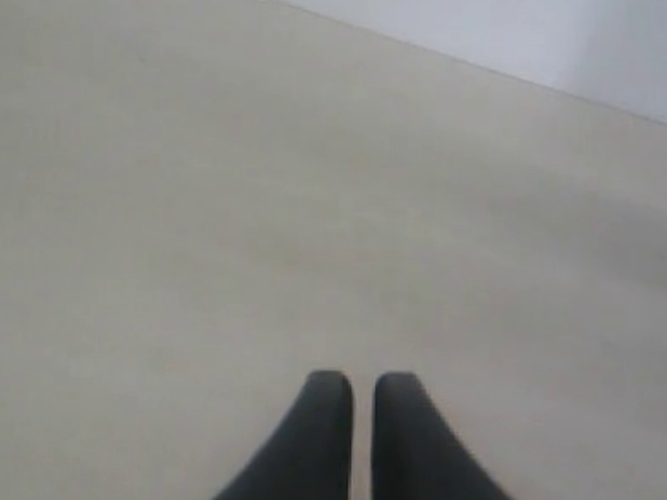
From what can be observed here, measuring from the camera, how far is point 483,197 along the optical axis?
522 millimetres

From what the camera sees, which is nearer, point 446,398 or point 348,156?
point 446,398

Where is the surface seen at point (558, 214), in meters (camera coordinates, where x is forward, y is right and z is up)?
(0.524, 0.142, 0.023)

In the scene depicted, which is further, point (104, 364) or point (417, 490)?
point (104, 364)

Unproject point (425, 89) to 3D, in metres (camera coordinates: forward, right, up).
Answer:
(0.627, 0.069, 0.121)

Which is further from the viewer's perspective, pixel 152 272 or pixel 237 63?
pixel 237 63

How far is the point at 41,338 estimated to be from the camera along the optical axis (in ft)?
1.161

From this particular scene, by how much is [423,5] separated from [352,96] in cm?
12.5

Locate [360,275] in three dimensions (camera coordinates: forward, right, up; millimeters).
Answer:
(432, 14, -13)

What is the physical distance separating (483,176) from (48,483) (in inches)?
13.26

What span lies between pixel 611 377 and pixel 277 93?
29.2 cm

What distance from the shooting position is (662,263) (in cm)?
50.6

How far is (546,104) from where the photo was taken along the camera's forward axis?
0.651 meters

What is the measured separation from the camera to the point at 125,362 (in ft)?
1.159

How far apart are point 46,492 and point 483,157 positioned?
14.19 inches

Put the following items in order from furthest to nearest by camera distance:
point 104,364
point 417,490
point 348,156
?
point 348,156, point 104,364, point 417,490

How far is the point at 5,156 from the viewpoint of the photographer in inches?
17.62

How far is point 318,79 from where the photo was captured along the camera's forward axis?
1.969 feet

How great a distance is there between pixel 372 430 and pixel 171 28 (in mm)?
552

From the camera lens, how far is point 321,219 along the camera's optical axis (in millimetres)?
465

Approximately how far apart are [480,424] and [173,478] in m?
0.134

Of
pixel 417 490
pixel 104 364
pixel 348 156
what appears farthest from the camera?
pixel 348 156

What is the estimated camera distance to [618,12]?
0.622m
